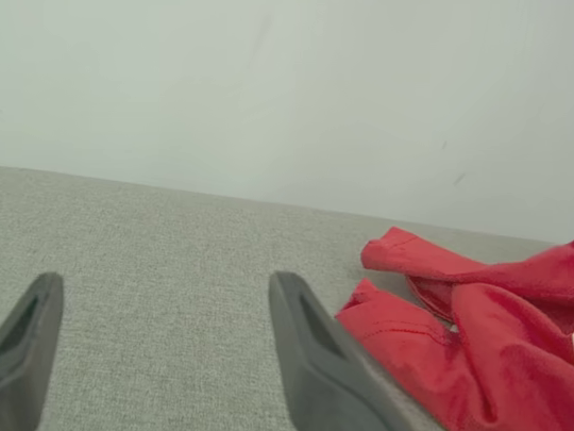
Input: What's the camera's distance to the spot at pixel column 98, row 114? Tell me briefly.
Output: The distance between the lens and the spot at pixel column 98, row 114 is 54.6 cm.
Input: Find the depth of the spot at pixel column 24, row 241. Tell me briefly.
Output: The spot at pixel column 24, row 241 appears at a camera distance of 30.2 cm.
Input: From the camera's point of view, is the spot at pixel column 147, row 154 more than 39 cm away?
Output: yes
